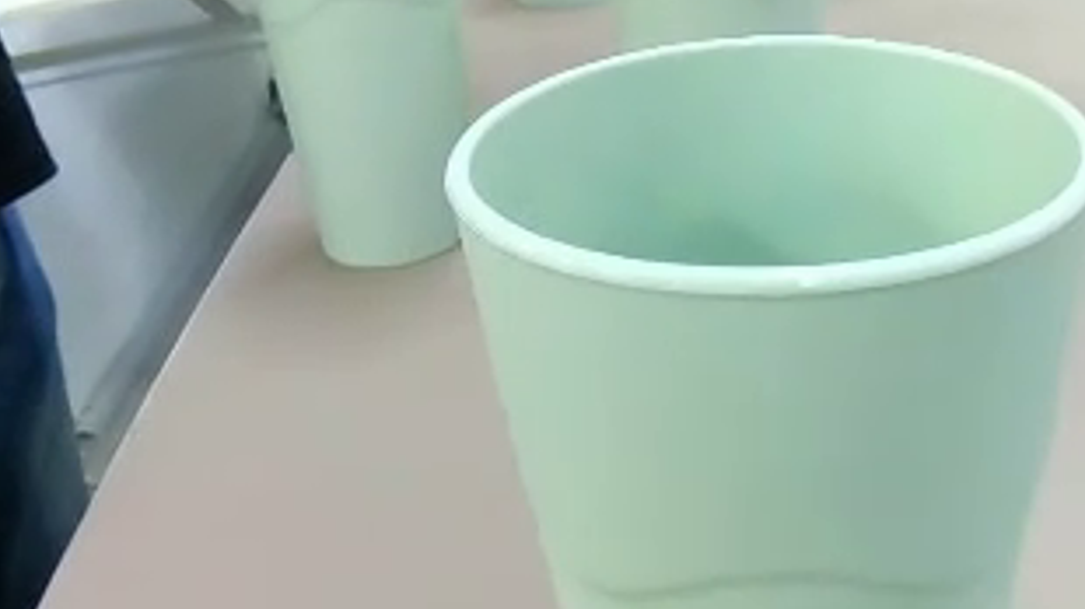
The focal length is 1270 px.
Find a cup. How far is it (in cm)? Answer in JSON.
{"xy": [796, 502], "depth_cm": 14.8}
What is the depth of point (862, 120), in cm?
20.2
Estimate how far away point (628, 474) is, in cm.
15.1
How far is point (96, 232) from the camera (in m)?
2.215
